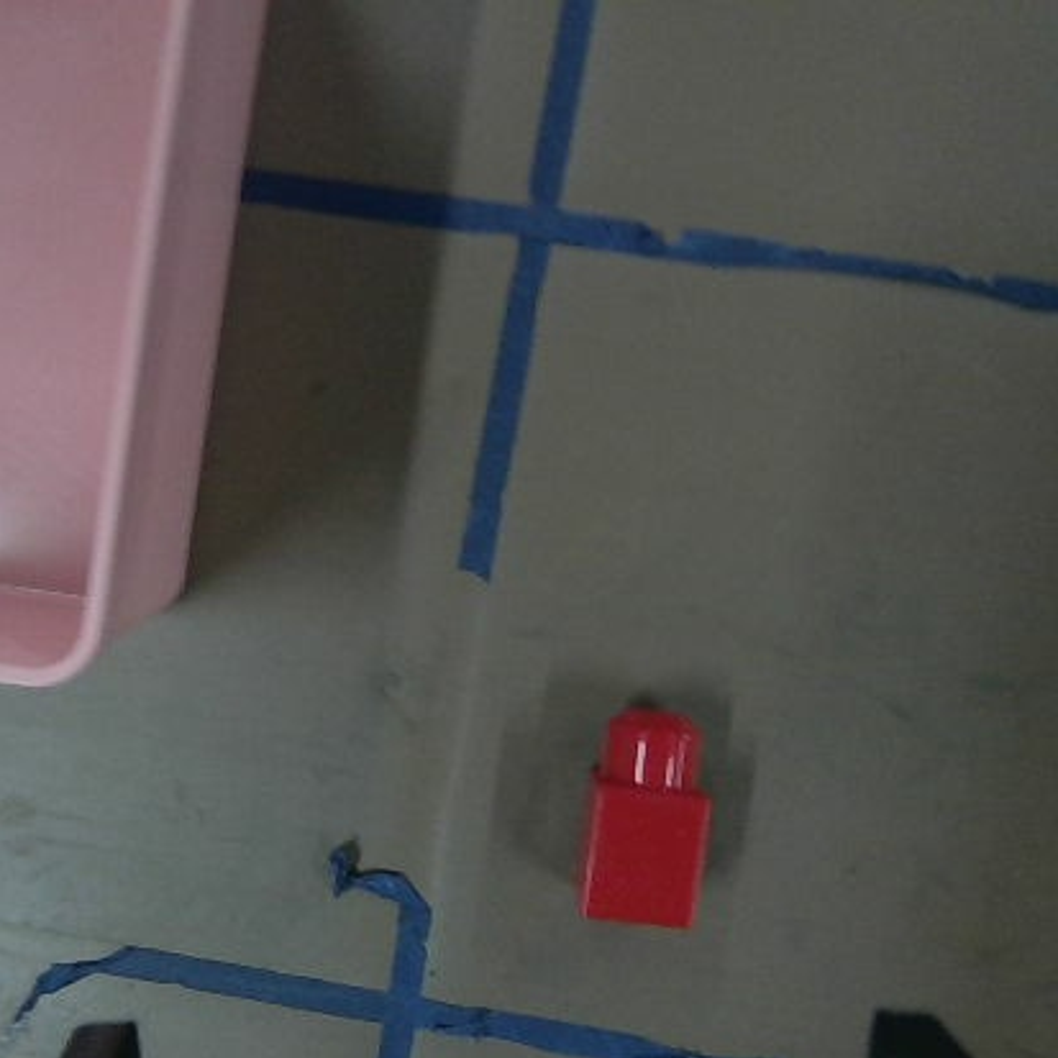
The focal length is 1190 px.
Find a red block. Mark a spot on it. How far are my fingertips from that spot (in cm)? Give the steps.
Where the fingertips would meet: at (497, 1043), depth ≈ 16.0 cm
Red block: at (651, 818), depth ≈ 32.3 cm
Ahead = object depth - fingertip depth = 32.3 - 16.0 = 16.3 cm
Right of the fingertips ≈ 5.4 cm
Down from the fingertips ≈ -0.2 cm
Straight-line distance = sqrt(ahead^2 + right^2 + down^2) = sqrt(16.3^2 + 5.4^2 + (-0.2)^2) = 17.2 cm
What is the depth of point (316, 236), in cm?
34.9
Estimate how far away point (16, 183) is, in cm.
35.2
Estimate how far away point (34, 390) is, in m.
0.356
